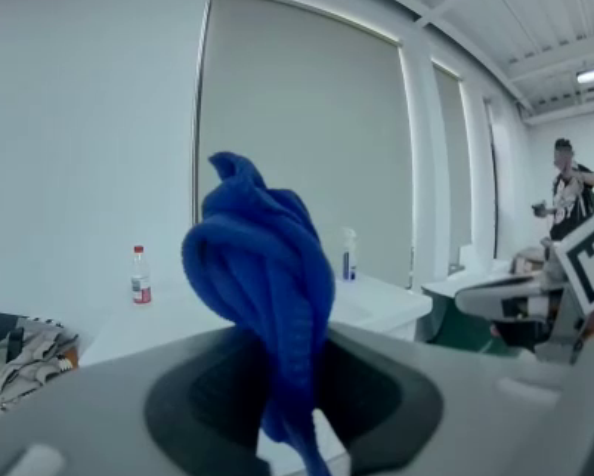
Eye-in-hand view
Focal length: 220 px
[INFO] Euclidean the point at x=232, y=262–the point at x=240, y=61 (metres): 1.346
[INFO] depth of the point at x=373, y=305 (metres): 0.734
[INFO] range to the cloth at x=260, y=277 (metres): 0.087
[INFO] the point at x=194, y=213 depth (metres): 0.993
[INFO] farther one between the point at x=464, y=241 and the point at x=395, y=104: point at x=464, y=241
[INFO] estimated depth of the point at x=240, y=61 (metres): 0.975
[INFO] camera-nearest of the point at x=232, y=262 and the point at x=132, y=110: point at x=232, y=262
